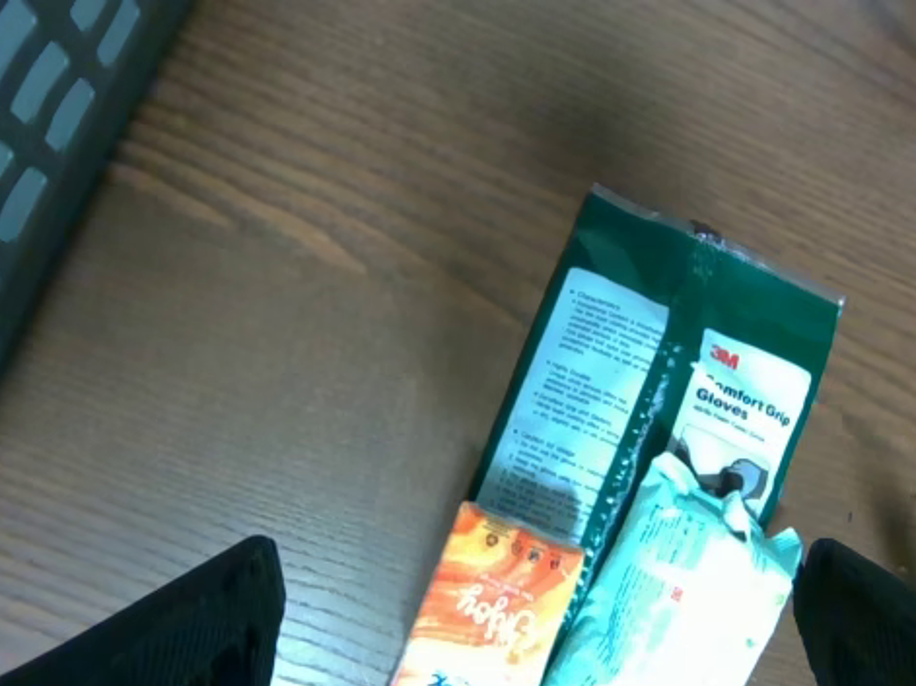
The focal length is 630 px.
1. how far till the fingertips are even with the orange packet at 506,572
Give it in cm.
10.4 cm
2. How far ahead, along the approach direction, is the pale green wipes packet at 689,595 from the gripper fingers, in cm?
11.0 cm
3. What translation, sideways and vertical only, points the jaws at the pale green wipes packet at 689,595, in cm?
right by 6.2 cm and down by 12.3 cm
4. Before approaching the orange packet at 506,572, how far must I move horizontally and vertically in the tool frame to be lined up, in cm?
left by 1.0 cm and down by 10.5 cm
